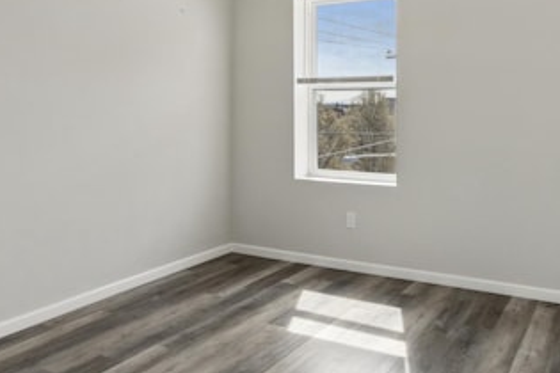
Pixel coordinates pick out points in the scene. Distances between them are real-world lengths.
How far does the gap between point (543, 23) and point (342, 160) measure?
1.86 metres

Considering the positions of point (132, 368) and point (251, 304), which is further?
point (251, 304)

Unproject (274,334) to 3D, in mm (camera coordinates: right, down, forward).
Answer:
(-8, 802, 3120)

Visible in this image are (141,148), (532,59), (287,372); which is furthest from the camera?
(141,148)

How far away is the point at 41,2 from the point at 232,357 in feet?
7.45

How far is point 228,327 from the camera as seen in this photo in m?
3.25

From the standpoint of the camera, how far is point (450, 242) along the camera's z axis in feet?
12.1

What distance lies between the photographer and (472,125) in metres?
3.47

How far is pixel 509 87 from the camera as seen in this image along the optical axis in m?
3.29

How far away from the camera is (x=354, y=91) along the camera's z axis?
13.6 ft

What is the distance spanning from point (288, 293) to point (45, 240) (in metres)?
1.54

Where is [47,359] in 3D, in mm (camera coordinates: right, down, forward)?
(-1130, 833, 2967)

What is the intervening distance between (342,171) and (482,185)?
1205mm

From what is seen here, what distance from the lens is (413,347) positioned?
9.39 ft

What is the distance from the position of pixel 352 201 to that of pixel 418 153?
2.19ft

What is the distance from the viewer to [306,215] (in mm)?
4364

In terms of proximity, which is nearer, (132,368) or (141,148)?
(132,368)

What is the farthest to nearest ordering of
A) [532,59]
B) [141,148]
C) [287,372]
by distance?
[141,148]
[532,59]
[287,372]

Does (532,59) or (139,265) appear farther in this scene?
(139,265)

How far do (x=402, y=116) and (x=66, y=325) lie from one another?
2492mm

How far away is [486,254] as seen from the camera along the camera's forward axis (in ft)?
11.7

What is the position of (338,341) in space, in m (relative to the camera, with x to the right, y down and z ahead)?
(0.33, 0.82, 2.99)

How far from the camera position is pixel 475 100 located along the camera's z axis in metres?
3.43
